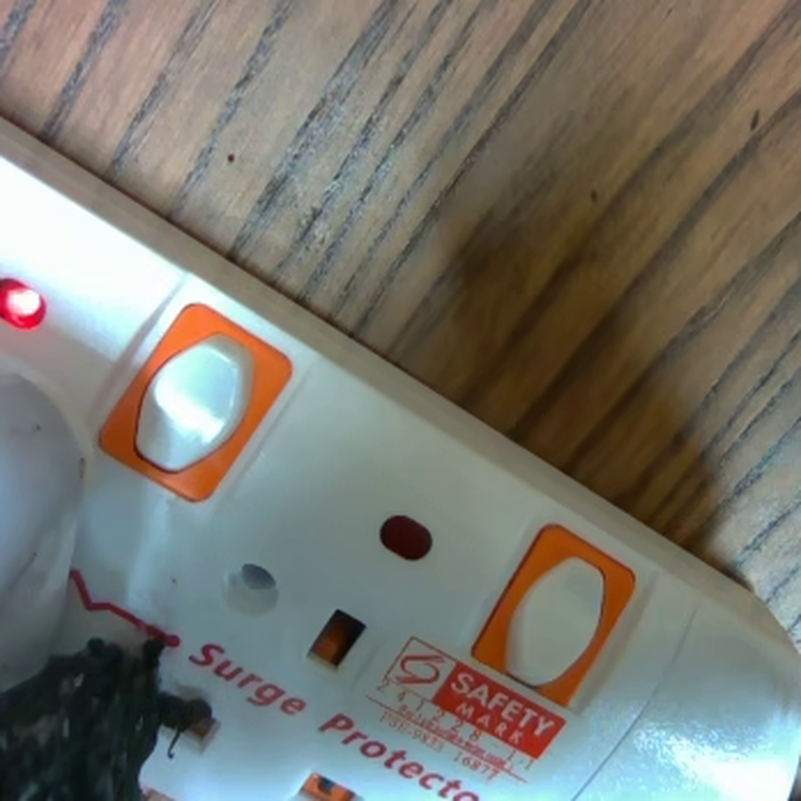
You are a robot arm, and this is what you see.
| the small red light left-right relation to gripper | Left. |
| finger-to-orange-framed switch gap | 5.4 centimeters. |
| pre-approach end effector alignment for the socket | 0.5 centimeters left, 0.9 centimeters up. |
| gripper advance to level with the socket | 1.0 centimeters. |
| the small red light ahead of fingertips along the gripper's axis | 1.5 centimeters. |
